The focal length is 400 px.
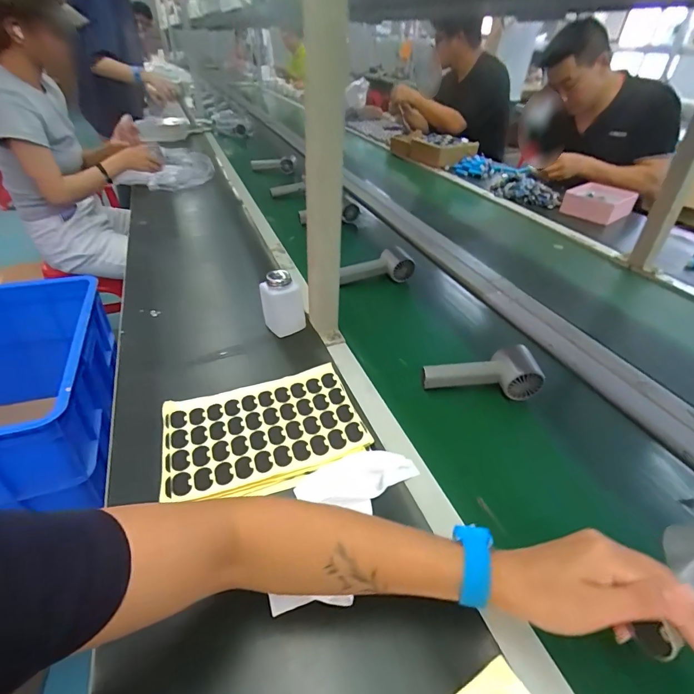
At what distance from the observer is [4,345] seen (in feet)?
3.083

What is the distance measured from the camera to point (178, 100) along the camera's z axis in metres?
1.766

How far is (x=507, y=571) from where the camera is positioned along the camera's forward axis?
0.954ft

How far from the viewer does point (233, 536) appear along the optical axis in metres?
0.282

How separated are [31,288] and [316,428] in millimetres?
778

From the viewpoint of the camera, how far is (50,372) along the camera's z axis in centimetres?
101.6

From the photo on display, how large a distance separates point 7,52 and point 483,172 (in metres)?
1.497

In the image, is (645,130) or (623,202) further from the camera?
(645,130)

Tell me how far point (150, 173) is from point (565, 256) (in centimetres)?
127.8

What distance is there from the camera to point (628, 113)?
1403mm

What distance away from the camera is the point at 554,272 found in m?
1.001

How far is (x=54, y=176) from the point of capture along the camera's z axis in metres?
1.185

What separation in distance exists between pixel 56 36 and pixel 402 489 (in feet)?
4.780

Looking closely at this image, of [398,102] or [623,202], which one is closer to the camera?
[623,202]

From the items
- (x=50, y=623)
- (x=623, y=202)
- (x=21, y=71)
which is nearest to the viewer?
(x=50, y=623)

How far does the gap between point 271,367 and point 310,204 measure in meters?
0.262

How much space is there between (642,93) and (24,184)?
77.84 inches

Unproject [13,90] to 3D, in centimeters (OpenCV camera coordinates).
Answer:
(-86.0, -66.1, 103.4)

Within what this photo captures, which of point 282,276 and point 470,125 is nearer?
point 282,276

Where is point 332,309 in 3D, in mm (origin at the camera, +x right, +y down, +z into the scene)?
(-23, -61, 647)

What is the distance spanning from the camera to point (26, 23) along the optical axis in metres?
1.002

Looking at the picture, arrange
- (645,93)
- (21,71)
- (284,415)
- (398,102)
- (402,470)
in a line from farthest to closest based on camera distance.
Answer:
(398,102), (645,93), (21,71), (284,415), (402,470)

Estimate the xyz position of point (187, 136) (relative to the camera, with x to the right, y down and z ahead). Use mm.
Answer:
(-750, -991, 1889)
